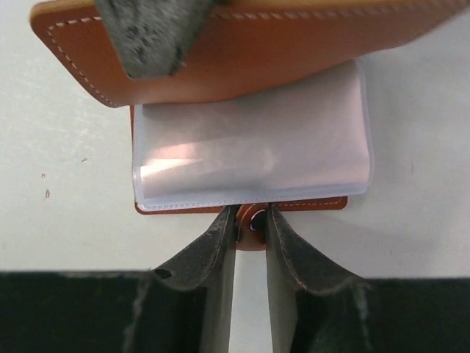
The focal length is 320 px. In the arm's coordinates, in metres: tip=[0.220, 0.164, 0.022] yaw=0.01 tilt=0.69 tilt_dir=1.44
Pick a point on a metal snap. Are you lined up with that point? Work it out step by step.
Metal snap: pixel (258, 218)
Spot straight below the gripper: (250, 212)
Error right in the picture ≈ 0.002 m
Error up in the picture ≈ 0.000 m
Picture right, in the arm's axes = (cos(yaw), sin(yaw)) = (cos(0.01), sin(0.01)) = (1.000, 0.010)
Picture up, in the arm's axes = (-sin(yaw), cos(yaw)) = (-0.010, 1.000)
Move = error right * picture right + error up * picture up = 0.002 * (1.000, 0.010) + 0.000 * (-0.010, 1.000) = (0.002, 0.000) m
Goal = tip + move = (0.220, 0.164) + (0.002, 0.000) = (0.222, 0.164) m
Distance to move = sqrt(0.002^2 + 0.000^2) = 0.002 m
Lined up (within 0.02 m)? 0.002 < 0.02, so yes
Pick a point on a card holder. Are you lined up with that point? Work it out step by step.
Card holder: pixel (270, 62)
Spot straight below the gripper: (250, 212)
Error right in the picture ≈ 0.001 m
Error up in the picture ≈ 0.060 m
Picture right, in the arm's axes = (cos(yaw), sin(yaw)) = (cos(0.01), sin(0.01)) = (1.000, 0.010)
Picture up, in the arm's axes = (-sin(yaw), cos(yaw)) = (-0.010, 1.000)
Move = error right * picture right + error up * picture up = 0.001 * (1.000, 0.010) + 0.060 * (-0.010, 1.000) = (0.000, 0.060) m
Goal = tip + move = (0.220, 0.164) + (0.000, 0.060) = (0.220, 0.224) m
Distance to move = sqrt(0.000^2 + 0.060^2) = 0.060 m
Lined up (within 0.02 m)? 0.060 >= 0.02, so no
